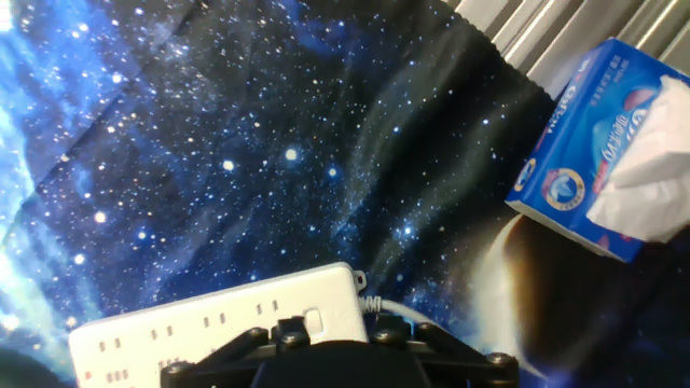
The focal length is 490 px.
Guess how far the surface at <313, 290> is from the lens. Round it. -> Maybe 37 centimetres.
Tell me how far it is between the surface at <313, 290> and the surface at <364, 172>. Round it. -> It's about 10 centimetres.
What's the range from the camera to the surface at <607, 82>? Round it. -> Close to 35 centimetres.
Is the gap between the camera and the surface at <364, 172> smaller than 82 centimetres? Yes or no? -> Yes
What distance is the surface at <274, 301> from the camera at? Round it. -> Estimated at 37 centimetres.
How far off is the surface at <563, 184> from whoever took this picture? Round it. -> Roughly 35 centimetres from the viewpoint.
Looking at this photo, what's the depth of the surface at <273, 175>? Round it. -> Roughly 39 centimetres.
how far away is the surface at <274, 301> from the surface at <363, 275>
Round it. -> Around 7 centimetres, point to point.
